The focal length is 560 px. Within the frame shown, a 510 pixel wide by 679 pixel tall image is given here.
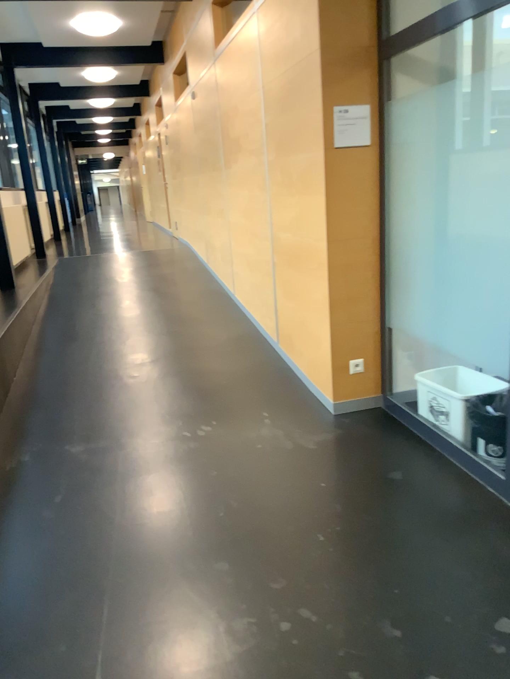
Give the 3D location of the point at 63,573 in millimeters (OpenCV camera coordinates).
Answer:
(-737, 935, 2184)

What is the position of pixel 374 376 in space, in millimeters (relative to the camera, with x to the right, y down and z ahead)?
(735, 272, 3430)

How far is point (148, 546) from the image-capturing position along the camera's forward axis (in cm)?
229

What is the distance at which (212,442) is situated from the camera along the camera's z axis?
125 inches

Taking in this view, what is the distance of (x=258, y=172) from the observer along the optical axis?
4.44m

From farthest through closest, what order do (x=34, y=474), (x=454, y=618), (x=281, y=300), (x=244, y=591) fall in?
(x=281, y=300) > (x=34, y=474) > (x=244, y=591) > (x=454, y=618)

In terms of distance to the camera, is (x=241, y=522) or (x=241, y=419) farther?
(x=241, y=419)

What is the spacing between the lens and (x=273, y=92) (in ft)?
12.6

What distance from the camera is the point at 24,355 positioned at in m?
4.60

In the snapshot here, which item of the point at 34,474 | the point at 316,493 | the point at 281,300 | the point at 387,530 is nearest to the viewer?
the point at 387,530

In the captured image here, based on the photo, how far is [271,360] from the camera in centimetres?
438

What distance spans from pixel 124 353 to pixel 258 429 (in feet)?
5.81

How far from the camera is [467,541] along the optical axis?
85.9 inches

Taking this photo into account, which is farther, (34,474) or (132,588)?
(34,474)

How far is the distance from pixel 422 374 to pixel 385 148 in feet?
4.21

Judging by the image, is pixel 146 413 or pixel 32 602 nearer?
pixel 32 602

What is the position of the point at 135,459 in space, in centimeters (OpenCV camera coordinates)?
(-64, 68, 304)

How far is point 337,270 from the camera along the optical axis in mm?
3195

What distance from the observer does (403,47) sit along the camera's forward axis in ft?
9.08

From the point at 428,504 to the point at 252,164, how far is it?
10.1 ft

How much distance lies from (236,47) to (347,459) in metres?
3.55

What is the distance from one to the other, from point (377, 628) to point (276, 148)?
122 inches

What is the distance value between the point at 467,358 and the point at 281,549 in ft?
3.90
